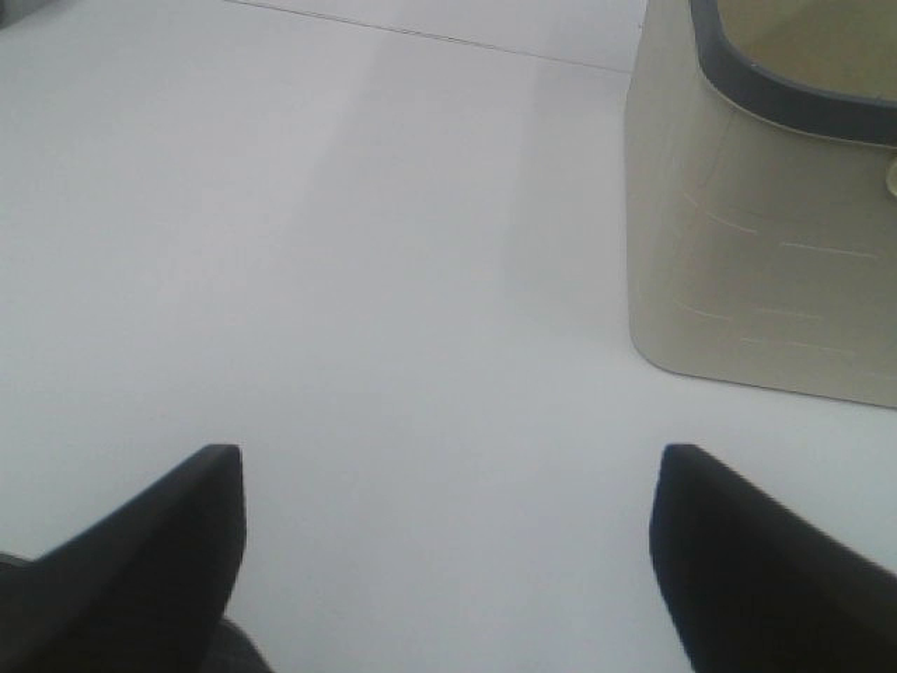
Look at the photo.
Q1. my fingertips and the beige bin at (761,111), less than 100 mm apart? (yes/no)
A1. no

